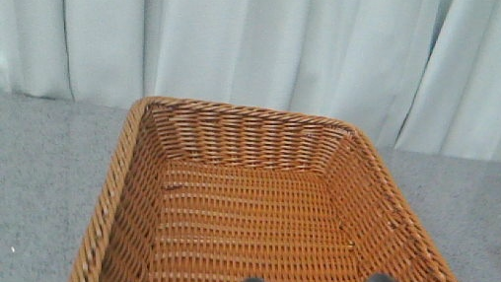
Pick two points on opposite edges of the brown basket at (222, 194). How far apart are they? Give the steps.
Physical size ≈ 24.0 cm
Opposite edges: (85, 235), (441, 256)
Apparent size = √((441 − 85)² + (256 − 235)²) = 357 px
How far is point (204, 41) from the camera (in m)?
0.579
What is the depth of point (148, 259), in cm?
35.9
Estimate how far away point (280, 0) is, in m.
0.571
